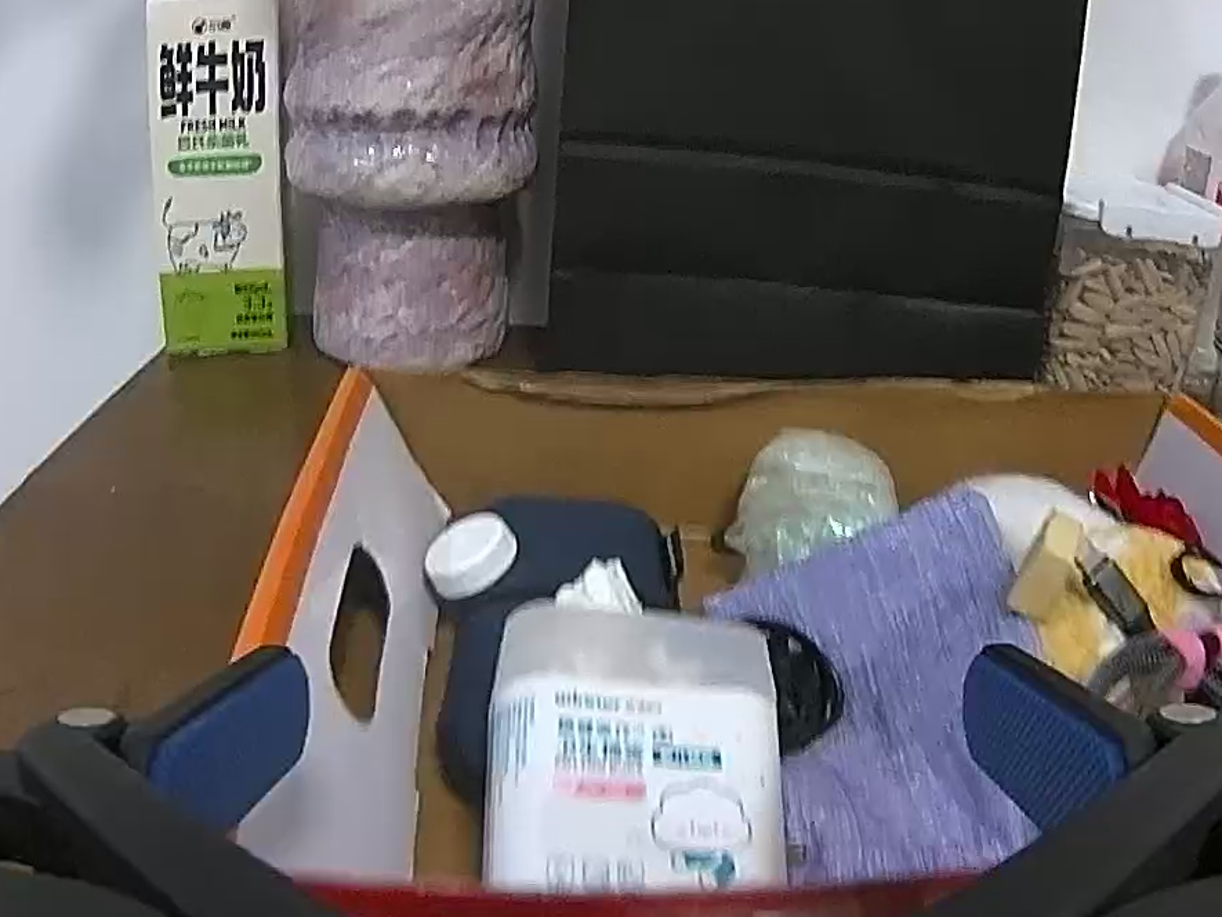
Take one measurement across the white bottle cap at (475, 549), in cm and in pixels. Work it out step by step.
True size: about 3.1 cm
Edge pixels: (435, 590), (504, 521)
Apparent size = sqrt((504 - 435)^2 + (590 - 521)^2) = 98 px
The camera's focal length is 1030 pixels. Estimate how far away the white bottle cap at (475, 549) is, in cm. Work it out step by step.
Depth = focal length * true size / apparent size = 1030 * 3.1 / 98 = 32.6 cm
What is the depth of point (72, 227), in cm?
62.4
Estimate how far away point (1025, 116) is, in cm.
47.0
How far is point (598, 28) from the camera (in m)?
0.469
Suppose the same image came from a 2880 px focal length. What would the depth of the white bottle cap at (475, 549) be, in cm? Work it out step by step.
Depth = focal length * true size / apparent size = 2880 * 3.1 / 98 = 91.1 cm
